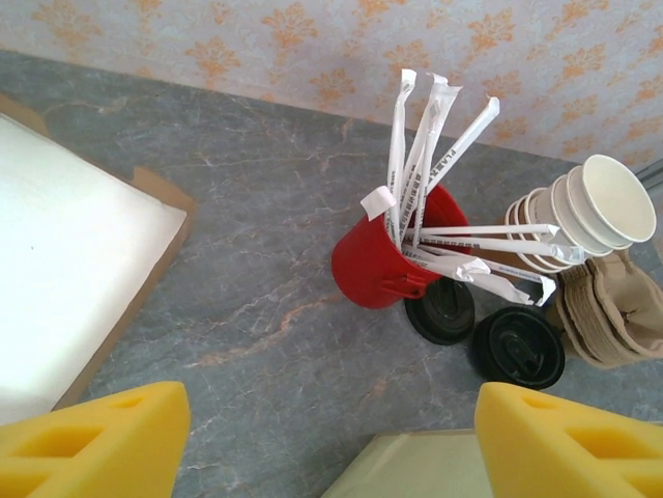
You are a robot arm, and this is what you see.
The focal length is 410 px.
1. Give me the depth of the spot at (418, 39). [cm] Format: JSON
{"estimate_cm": 45.3}
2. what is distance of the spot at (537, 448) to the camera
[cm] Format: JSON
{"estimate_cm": 6.9}
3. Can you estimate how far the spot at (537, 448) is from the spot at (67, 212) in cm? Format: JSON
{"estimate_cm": 37.5}
